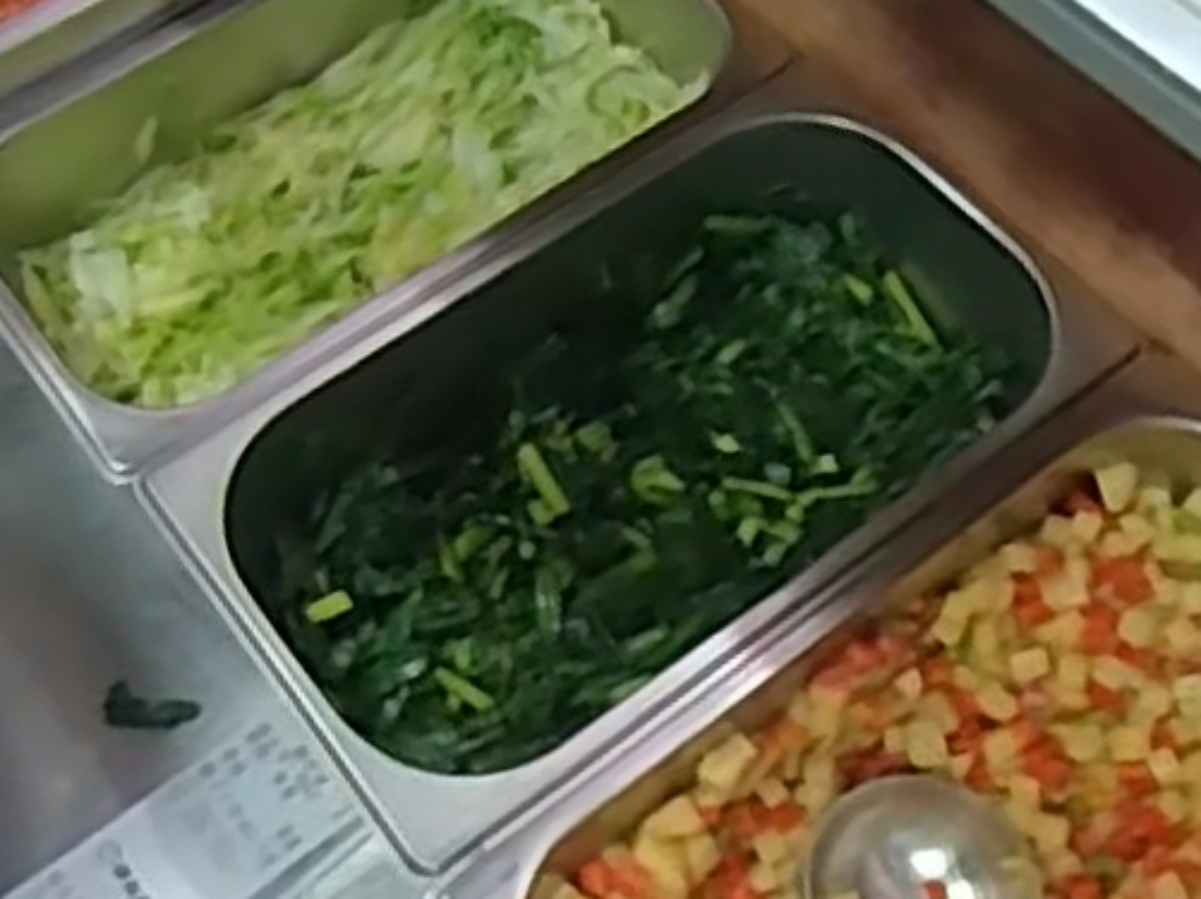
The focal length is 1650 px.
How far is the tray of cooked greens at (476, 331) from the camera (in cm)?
61.5
